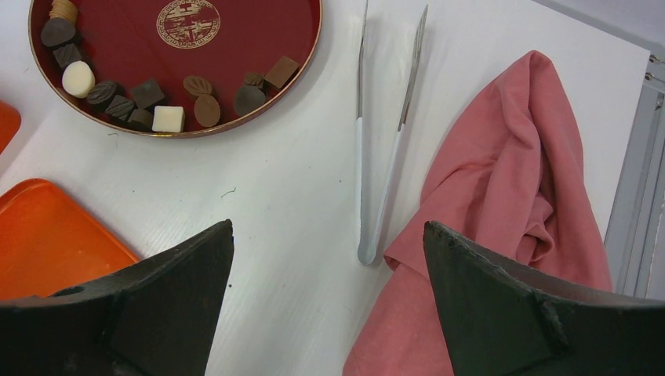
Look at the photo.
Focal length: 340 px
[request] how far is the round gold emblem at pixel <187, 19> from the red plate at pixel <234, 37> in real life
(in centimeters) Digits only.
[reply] 5.8
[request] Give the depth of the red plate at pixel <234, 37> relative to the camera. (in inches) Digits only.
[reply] 14.9
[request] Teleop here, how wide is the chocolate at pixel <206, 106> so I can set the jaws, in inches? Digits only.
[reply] 1.0
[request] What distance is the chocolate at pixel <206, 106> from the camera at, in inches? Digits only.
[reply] 13.2
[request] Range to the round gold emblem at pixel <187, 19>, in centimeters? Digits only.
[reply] 38.1
